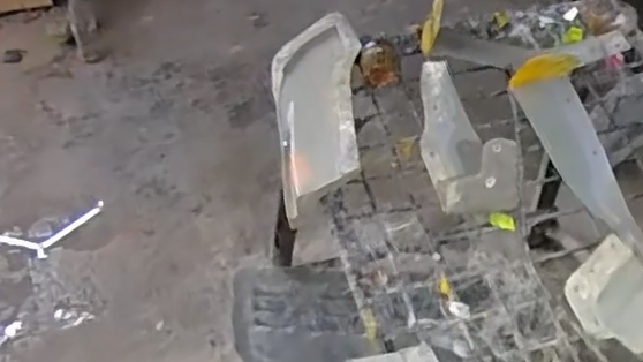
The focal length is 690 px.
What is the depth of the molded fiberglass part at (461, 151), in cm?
100.6
